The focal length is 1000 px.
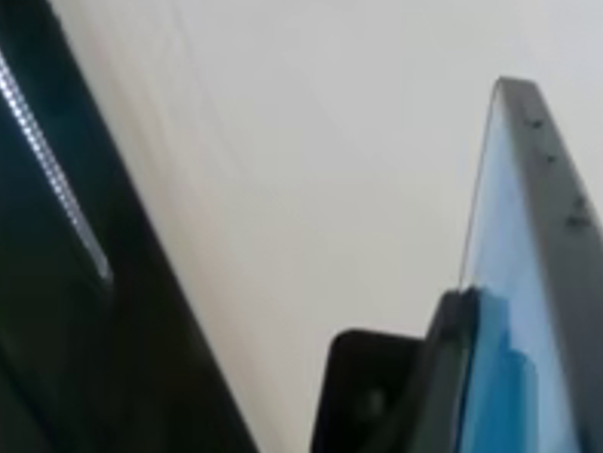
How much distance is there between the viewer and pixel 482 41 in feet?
1.366

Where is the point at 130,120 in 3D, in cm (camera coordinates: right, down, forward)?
(-6.9, -4.3, 44.7)

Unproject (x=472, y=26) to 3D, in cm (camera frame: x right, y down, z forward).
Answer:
(7.2, -8.2, 41.3)

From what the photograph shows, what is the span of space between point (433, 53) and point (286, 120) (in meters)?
0.070

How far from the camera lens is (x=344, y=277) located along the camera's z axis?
49.0 centimetres

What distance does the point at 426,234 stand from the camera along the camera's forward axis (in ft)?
1.551

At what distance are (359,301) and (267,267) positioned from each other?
4.8 centimetres

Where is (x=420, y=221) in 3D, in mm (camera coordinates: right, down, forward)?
(57, -2, 469)

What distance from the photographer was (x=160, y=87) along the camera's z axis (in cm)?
43.6

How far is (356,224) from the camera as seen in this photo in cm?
47.2

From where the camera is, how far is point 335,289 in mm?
494

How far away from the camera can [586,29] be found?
0.411 m

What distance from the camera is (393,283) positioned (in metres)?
0.488

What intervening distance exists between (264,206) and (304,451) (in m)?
0.162

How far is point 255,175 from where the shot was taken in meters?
0.459
